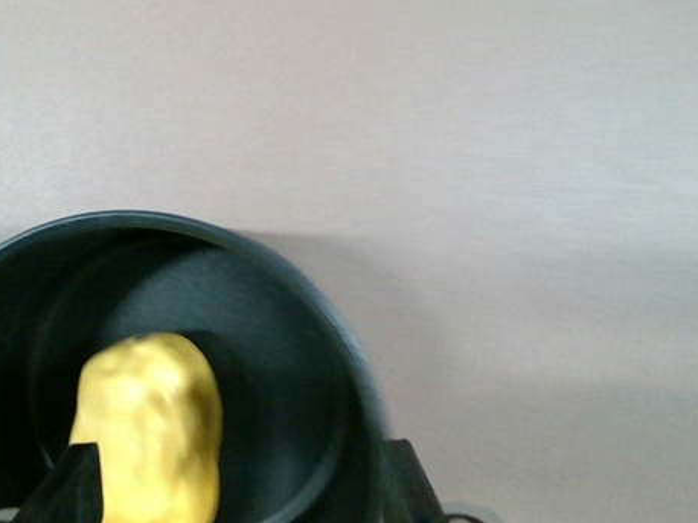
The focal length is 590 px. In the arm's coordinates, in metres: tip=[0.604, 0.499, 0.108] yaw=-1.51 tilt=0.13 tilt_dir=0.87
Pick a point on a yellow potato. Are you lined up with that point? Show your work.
Yellow potato: at (148, 403)
Going straight down, the gripper lands at: (276, 369)
Error right in the picture ≈ -0.045 m
Error up in the picture ≈ -0.003 m
Picture right, in the arm's axes = (cos(yaw), sin(yaw)) = (cos(-1.51), sin(-1.51)) = (0.061, -0.998)
Picture up, in the arm's axes = (-sin(yaw), cos(yaw)) = (0.998, 0.061)
Move = error right · picture right + error up · picture up = -0.045 · (0.061, -0.998) + (-0.003) · (0.998, 0.061) = (-0.006, 0.045) m
Goal = tip + move = (0.604, 0.499) + (-0.006, 0.045) = (0.598, 0.544) m
Distance to move = √((-0.006)² + 0.045²) = 0.045 m
Lined up (within 0.02 m)? 0.045 ≥ 0.02, so no
